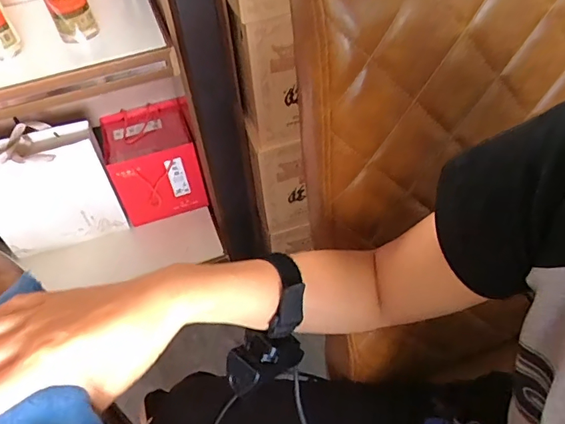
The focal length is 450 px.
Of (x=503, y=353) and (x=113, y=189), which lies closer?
(x=503, y=353)

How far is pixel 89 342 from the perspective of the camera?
281 mm

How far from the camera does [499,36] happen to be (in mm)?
395

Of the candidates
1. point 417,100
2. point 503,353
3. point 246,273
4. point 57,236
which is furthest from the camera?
point 57,236

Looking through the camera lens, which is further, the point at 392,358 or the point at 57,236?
the point at 57,236

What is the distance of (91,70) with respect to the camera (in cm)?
75.9

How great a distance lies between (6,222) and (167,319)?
0.953 metres

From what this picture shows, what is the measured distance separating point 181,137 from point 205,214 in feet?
0.694

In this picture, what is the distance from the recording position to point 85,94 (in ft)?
2.631

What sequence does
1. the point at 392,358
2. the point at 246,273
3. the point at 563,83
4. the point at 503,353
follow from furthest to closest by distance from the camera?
the point at 503,353
the point at 392,358
the point at 563,83
the point at 246,273

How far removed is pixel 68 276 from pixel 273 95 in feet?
2.435

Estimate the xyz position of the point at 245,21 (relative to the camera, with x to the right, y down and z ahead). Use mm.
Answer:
(-62, -312, 738)

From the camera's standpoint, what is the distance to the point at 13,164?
0.962m

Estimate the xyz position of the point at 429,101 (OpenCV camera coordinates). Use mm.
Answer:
(129, -97, 400)

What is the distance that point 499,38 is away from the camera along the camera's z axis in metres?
0.397

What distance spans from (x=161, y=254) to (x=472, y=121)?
3.211 feet

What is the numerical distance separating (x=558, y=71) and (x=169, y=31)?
64.3 centimetres

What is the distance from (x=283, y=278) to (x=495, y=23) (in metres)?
0.278

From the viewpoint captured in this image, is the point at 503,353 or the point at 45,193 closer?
the point at 503,353

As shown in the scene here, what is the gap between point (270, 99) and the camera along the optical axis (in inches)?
33.90

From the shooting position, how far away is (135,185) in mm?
1113

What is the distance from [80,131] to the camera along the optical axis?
3.442 ft

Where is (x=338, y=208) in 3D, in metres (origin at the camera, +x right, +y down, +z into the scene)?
(0.054, -0.003, 0.444)
